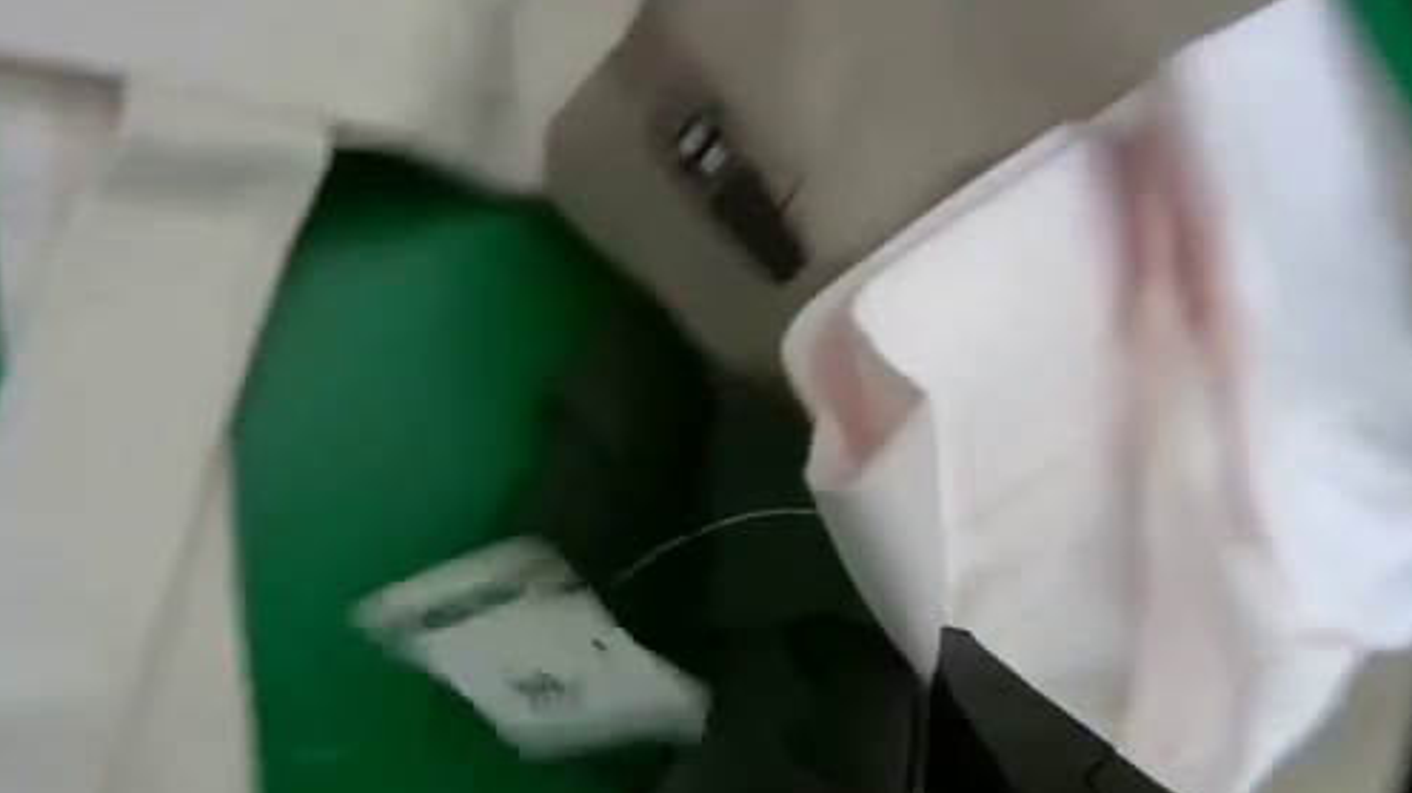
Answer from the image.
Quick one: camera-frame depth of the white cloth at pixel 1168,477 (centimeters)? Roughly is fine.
17 cm.
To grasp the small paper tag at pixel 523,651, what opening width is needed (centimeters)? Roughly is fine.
3 cm.
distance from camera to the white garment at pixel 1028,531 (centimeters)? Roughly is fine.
15 cm.
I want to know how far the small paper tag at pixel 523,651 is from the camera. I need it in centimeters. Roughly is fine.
16 cm.
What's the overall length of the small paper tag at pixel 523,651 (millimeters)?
50 mm.
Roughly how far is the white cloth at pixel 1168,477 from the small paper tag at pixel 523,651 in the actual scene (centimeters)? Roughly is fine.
12 cm.
